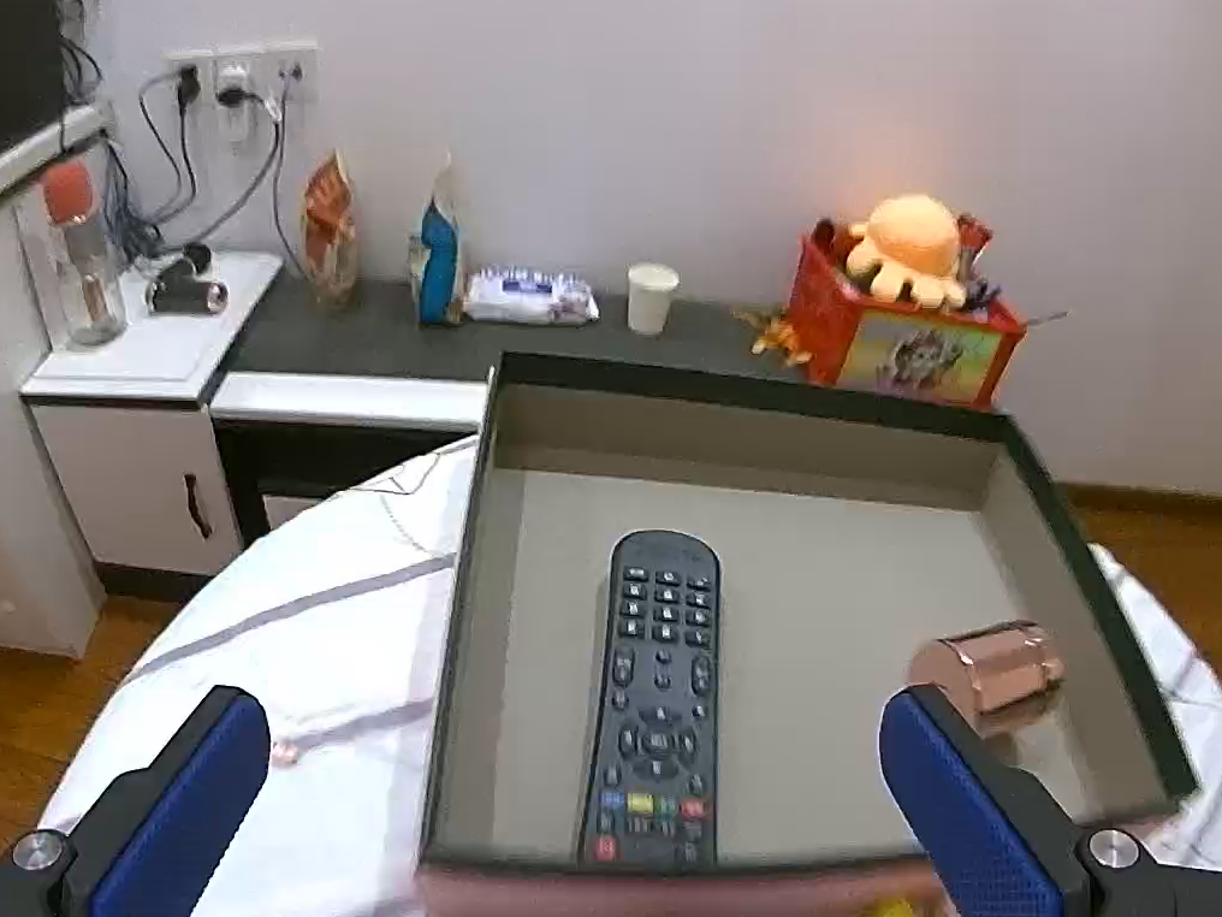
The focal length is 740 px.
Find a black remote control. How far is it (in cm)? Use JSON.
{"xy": [656, 747], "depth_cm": 23.9}
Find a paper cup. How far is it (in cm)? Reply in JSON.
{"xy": [648, 285], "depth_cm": 103.8}
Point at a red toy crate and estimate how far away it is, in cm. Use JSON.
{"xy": [883, 345], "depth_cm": 97.8}
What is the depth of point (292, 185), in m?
1.040
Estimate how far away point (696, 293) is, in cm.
118.5
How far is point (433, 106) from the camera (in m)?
0.974
